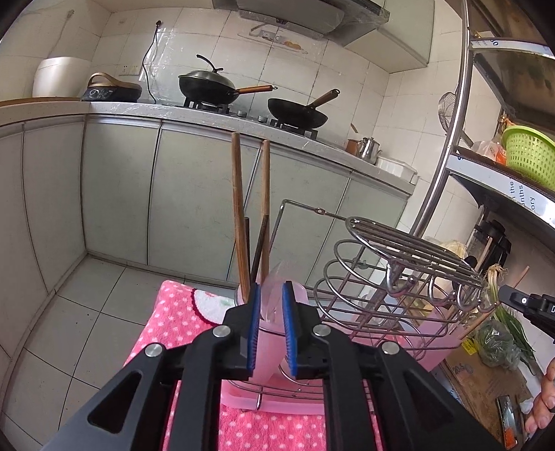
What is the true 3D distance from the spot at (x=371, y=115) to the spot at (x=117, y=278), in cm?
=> 183.8 centimetres
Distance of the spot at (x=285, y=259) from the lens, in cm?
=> 104.1 centimetres
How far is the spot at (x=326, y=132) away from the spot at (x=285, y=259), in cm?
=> 88.4 centimetres
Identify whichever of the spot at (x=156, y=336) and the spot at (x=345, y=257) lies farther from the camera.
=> The spot at (x=345, y=257)
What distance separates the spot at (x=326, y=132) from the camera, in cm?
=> 136.0 centimetres
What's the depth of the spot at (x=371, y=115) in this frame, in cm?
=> 134.3 centimetres
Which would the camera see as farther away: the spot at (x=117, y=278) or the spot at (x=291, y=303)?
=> The spot at (x=117, y=278)
